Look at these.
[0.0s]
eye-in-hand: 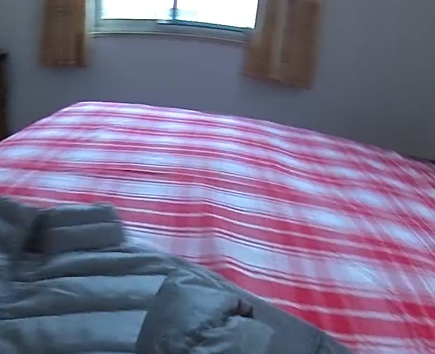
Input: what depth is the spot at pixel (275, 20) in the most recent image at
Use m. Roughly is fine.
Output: Approximately 1.8 meters.
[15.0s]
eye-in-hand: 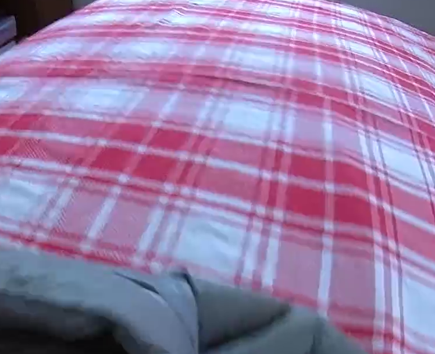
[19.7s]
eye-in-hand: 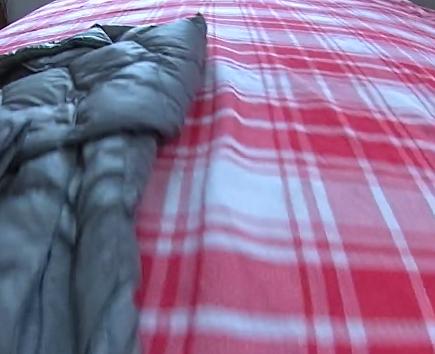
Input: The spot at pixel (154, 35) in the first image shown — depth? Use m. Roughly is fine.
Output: Its depth is about 2.0 meters.
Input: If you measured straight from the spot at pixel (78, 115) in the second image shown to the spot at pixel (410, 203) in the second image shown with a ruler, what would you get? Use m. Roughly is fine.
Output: 0.4 meters
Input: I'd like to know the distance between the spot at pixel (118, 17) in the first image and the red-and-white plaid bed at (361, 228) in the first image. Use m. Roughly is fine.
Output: Close to 1.9 meters.
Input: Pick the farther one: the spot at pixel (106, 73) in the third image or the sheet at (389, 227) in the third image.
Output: The more distant is the spot at pixel (106, 73) in the third image.
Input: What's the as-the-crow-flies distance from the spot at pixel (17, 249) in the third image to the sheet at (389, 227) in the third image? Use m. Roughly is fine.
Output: About 0.2 meters.
